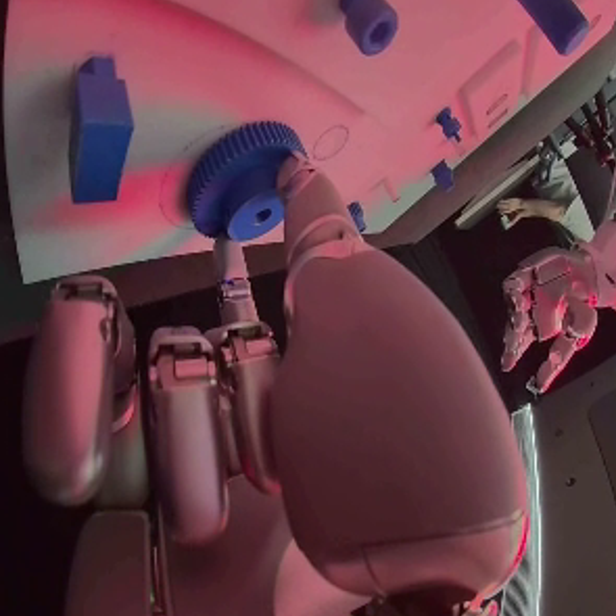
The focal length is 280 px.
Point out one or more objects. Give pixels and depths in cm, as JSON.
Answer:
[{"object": "blue rectangular block", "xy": [101, 132], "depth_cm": 4.7}, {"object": "round blue toothed gear", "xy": [245, 180], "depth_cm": 11.5}]

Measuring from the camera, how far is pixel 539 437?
5.517 feet

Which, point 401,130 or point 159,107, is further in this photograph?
point 401,130

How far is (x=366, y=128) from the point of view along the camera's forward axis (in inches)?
6.06

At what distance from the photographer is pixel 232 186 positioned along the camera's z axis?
0.382ft

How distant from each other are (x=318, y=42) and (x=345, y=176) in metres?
0.123

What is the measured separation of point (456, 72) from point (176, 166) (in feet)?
0.562

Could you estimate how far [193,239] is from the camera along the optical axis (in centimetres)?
15.6

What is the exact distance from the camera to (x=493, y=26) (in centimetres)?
11.2

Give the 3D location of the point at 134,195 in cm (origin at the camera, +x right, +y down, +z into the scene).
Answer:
(-7.3, -3.8, 10.1)

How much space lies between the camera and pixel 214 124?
0.312ft

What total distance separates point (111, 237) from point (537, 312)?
38.5 cm

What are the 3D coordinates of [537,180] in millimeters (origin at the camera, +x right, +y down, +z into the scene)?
(1290, -562, 1202)

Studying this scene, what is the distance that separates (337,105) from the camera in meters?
0.124

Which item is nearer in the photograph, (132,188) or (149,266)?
(132,188)

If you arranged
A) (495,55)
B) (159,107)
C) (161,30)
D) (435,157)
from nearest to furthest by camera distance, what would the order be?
(161,30), (159,107), (495,55), (435,157)

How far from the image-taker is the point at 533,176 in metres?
1.210

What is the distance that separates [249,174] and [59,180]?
7.6 centimetres
